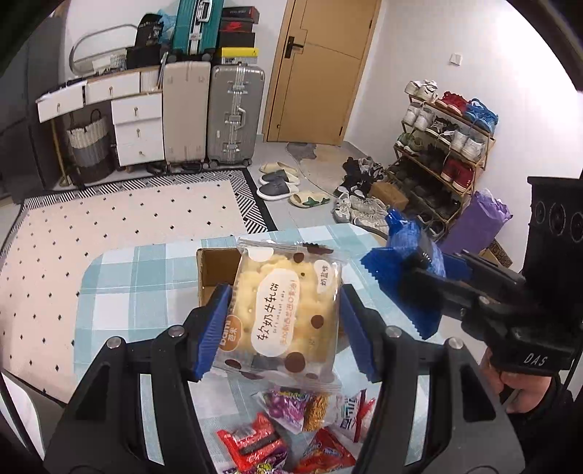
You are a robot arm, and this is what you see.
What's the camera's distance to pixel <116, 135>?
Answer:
Pixel <116, 135> has a depth from the camera of 1.065 m.
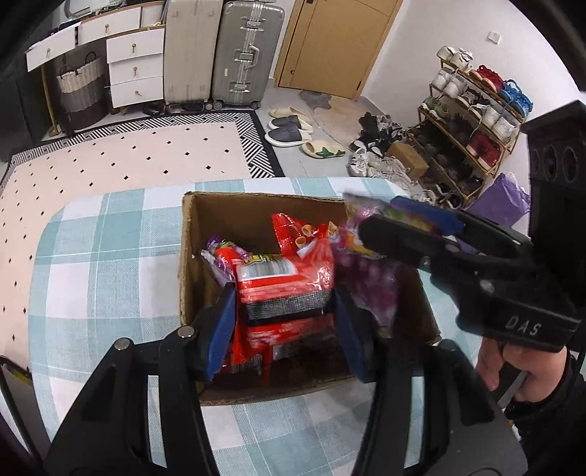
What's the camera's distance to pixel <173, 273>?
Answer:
Pixel <173, 273> has a depth from the camera of 0.226 m.
